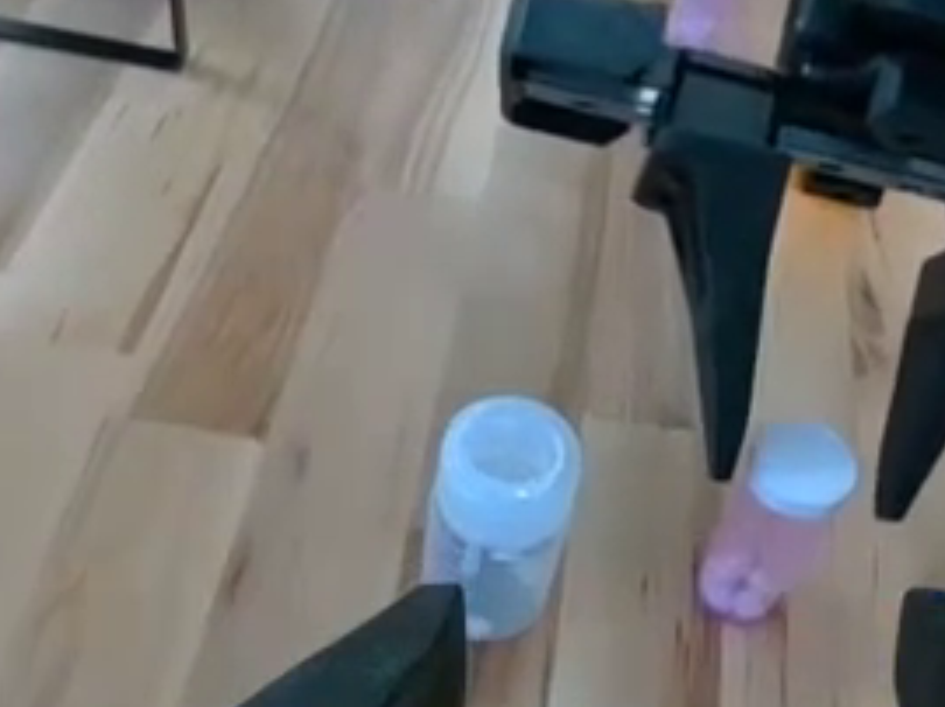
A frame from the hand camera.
Input: Does the white cap @ (806, 460) fall inside the left half of the frame?
(1) yes (2) no
Output: (2) no
Input: If I pad the canvas so the white cap @ (806, 460) ends up centred, which side needs the extra padding, right or left?
(1) left (2) right
Output: (2) right
